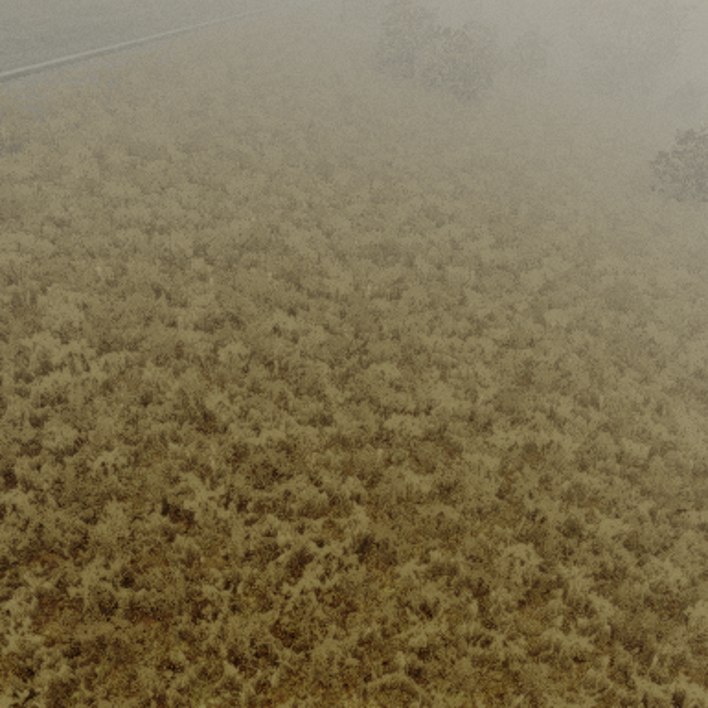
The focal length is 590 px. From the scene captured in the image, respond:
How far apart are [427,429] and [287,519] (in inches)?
109

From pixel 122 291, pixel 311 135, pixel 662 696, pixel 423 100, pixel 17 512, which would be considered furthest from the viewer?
pixel 423 100

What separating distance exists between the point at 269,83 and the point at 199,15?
13346 millimetres

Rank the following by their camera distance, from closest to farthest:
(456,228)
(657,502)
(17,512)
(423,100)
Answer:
(17,512), (657,502), (456,228), (423,100)

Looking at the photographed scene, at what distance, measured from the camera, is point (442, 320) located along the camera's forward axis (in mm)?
12370

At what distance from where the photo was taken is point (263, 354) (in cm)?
1071

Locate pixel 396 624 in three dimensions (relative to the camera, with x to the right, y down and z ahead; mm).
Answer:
(535, 3305, 6957)

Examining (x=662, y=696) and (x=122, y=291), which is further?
(x=122, y=291)

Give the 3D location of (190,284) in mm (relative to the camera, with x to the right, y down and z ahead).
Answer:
(-3068, -1307, 12205)

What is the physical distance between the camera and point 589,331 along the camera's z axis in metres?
13.3

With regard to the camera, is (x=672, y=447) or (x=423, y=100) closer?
(x=672, y=447)

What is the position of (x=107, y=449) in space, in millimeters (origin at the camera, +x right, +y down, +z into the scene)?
(-3334, 1365, 8713)

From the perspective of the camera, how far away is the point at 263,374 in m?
10.3

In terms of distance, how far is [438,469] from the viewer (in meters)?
8.94

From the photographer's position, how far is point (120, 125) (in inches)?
754

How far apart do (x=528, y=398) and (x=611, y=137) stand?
23.9 metres

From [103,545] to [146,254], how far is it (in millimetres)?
7400

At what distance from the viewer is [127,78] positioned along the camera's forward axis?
23.3 m

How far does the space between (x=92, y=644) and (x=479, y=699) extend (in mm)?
4146

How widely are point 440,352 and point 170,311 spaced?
5.09 m
